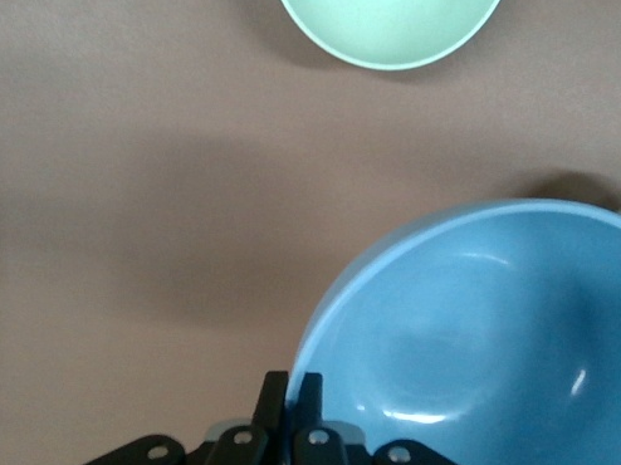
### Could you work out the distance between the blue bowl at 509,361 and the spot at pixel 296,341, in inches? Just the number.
8.5

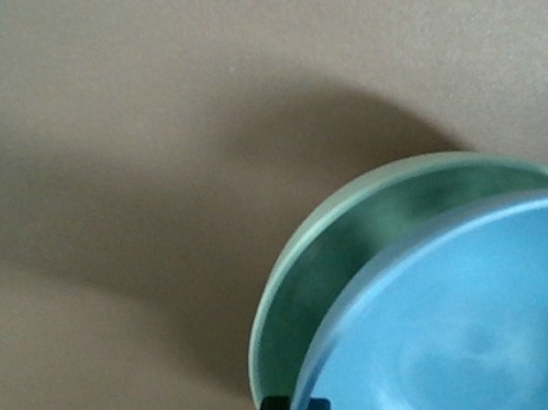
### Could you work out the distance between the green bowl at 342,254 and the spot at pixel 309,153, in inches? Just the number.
1.6

